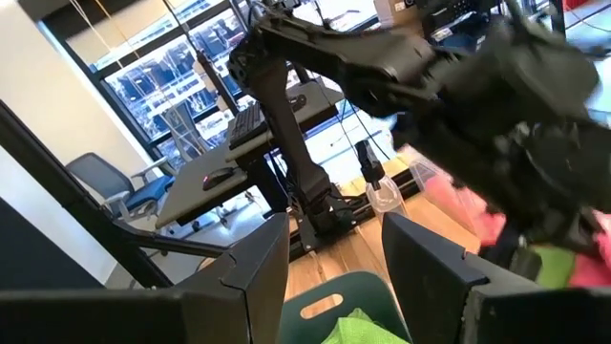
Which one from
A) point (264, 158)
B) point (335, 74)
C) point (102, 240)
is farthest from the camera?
point (264, 158)

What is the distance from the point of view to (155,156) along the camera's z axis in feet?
11.374

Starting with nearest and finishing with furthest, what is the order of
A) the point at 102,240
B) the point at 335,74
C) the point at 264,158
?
the point at 335,74 → the point at 102,240 → the point at 264,158

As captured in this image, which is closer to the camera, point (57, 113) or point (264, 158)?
point (264, 158)

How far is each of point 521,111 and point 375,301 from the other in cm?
27.0

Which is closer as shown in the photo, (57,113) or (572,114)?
(572,114)

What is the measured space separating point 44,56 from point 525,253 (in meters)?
3.818

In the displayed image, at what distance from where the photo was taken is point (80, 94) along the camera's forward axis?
9.719 feet

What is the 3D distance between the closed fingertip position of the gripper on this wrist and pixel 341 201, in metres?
0.572

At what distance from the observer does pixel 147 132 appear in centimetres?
338.5

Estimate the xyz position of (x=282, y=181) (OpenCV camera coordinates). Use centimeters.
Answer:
(-10.1, 3.3, 107.2)

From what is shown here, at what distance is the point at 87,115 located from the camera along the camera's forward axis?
3031mm

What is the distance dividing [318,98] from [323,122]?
0.434ft

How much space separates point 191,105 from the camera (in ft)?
11.096

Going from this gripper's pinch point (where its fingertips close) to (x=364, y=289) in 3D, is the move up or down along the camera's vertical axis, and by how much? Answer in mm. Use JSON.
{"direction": "down", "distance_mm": 127}

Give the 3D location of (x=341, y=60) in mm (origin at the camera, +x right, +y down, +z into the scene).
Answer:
(30, -111, 310)

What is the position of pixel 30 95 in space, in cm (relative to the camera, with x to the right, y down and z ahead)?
(-261.6, -71.0, 284.2)

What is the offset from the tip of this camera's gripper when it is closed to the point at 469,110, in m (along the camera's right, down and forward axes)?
(0.108, -0.064, 0.122)

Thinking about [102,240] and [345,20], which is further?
[345,20]

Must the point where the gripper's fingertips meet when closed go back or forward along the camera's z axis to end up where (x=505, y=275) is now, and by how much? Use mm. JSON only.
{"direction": "back", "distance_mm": 46}

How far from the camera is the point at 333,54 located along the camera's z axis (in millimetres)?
320

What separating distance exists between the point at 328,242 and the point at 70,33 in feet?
11.591

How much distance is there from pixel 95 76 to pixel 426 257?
3834 millimetres

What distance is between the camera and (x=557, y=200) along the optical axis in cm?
24.7

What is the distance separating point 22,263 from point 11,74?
6.200 feet

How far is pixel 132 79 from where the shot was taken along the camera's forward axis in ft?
10.346

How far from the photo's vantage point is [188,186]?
4.046 feet
